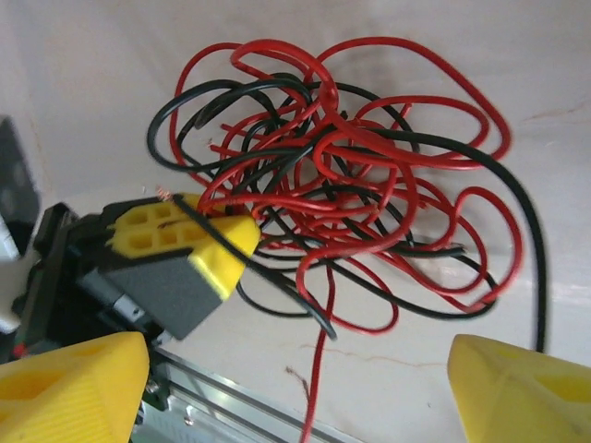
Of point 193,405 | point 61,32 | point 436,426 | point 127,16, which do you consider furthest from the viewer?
point 193,405

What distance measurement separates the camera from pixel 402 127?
0.170 m

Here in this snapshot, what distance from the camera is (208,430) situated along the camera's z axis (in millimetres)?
357

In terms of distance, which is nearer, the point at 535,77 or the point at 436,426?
the point at 535,77

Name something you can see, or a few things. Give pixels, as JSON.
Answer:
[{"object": "cables", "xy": [342, 175]}]

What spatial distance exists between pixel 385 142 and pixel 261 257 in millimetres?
136

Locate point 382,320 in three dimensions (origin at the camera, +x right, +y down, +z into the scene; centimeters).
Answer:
(5.2, 5.8, 21.1)

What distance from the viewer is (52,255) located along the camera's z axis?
16.0 centimetres

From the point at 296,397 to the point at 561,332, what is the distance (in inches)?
7.16

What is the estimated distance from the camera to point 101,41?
270 millimetres

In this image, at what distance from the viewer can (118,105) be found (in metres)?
0.281

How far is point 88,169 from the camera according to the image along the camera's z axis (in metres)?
0.331

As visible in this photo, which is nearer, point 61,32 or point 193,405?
point 61,32

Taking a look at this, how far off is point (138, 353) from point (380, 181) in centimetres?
13.7

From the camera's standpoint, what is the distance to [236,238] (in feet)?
0.549

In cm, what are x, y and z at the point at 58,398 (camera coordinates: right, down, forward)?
(-4.1, 3.1, 6.2)

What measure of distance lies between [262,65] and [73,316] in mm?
156

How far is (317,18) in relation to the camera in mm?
179
